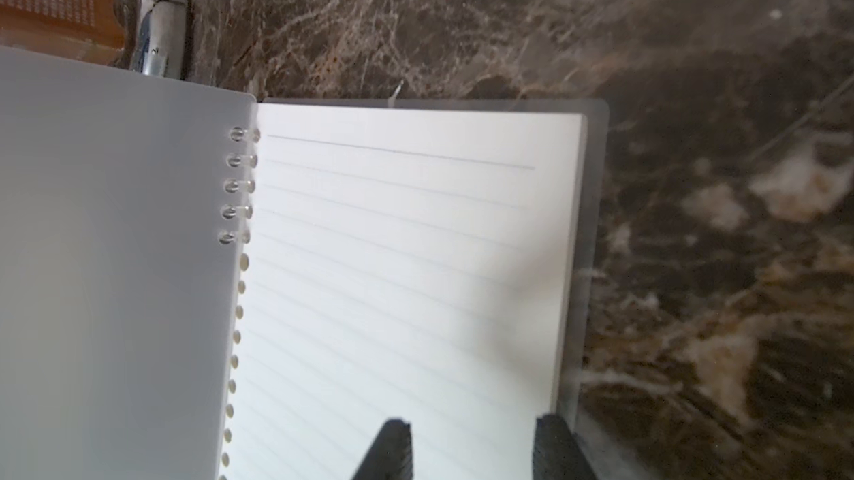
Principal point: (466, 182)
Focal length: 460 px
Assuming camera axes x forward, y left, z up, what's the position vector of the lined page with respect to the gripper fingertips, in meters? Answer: (0.039, 0.020, 0.018)
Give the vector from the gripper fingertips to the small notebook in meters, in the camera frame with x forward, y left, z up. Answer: (0.063, 0.112, 0.017)
